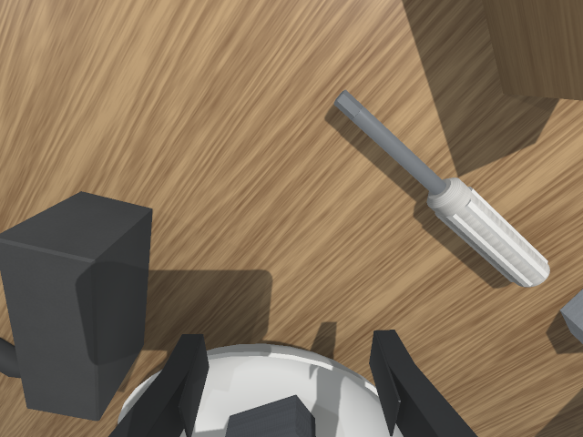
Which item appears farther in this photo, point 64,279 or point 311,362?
point 311,362

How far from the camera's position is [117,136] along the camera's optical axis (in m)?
0.144

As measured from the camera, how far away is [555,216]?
155 millimetres

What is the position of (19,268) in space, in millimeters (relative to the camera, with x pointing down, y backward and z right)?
(19, -116, -105)

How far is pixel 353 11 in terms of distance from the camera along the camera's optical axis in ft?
0.394

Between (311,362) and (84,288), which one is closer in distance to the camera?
(84,288)

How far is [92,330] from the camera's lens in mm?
129

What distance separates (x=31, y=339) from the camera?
0.436ft

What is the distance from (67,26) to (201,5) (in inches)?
2.27

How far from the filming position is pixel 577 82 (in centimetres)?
9.2

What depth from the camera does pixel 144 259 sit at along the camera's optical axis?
16.5 cm

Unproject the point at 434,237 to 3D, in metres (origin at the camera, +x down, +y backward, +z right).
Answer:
(0.010, -0.162, 0.077)

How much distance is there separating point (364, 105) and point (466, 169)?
2.36 inches

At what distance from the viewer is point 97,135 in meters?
0.145
